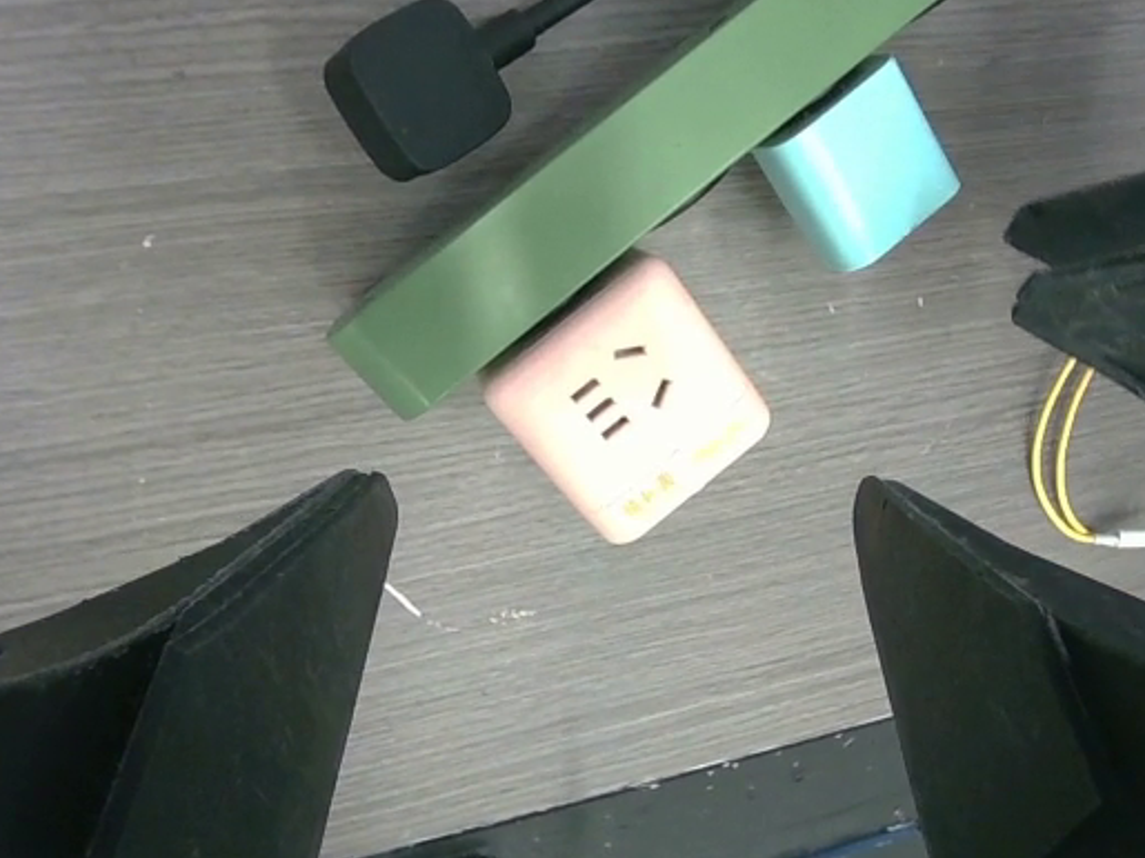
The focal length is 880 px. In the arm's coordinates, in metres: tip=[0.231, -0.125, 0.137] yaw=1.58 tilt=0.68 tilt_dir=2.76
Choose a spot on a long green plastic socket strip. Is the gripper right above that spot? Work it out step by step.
Long green plastic socket strip: pixel (725, 112)
Going straight down, the gripper lands at: (544, 392)
Error right in the picture ≈ 0.048 m
Error up in the picture ≈ 0.066 m
Picture right, in the arm's axes = (cos(yaw), sin(yaw)) = (cos(1.58), sin(1.58)) = (-0.009, 1.000)
Picture up, in the arm's axes = (-sin(yaw), cos(yaw)) = (-1.000, -0.009)
Move = error right × picture right + error up × picture up = 0.048 × (-0.009, 1.000) + 0.066 × (-1.000, -0.009) = (-0.066, 0.047) m
Target = tip + move = (0.231, -0.125) + (-0.066, 0.047) = (0.165, -0.078) m
Length of the move = √((-0.066)² + 0.047²) = 0.081 m
Lined up (within 0.02 m)? 0.081 ≥ 0.02, so no
